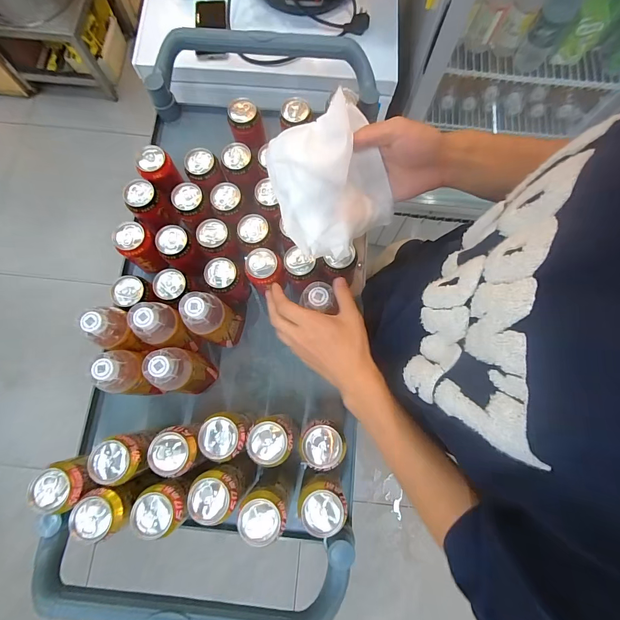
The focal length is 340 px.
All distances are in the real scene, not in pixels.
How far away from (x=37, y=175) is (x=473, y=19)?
1893mm

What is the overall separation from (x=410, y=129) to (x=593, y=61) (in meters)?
0.915

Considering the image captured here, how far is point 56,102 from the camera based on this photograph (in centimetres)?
168.4

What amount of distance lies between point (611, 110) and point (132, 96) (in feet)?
6.448

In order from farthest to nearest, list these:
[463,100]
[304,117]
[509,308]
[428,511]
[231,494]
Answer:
[463,100]
[304,117]
[231,494]
[428,511]
[509,308]

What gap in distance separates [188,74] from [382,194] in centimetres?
70.0

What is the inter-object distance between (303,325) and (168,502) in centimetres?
29.0

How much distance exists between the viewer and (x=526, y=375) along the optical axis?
0.712ft

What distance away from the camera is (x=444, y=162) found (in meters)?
0.381

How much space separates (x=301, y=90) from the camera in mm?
859

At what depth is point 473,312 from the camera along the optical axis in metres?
0.271

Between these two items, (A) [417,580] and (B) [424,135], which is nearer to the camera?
(B) [424,135]

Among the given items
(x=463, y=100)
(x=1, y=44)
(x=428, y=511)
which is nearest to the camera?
(x=428, y=511)

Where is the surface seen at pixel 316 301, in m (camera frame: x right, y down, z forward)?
(0.010, -0.013, 0.484)

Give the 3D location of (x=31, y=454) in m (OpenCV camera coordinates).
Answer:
(-1.216, 0.631, 1.475)

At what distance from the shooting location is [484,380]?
251 millimetres

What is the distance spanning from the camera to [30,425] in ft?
4.898

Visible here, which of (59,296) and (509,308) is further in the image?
(59,296)

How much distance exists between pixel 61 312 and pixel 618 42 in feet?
6.906

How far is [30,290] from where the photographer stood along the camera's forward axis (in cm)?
149.2

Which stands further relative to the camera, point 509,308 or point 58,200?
point 58,200

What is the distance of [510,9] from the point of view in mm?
754

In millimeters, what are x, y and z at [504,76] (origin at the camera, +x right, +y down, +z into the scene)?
(477, -571, 824)
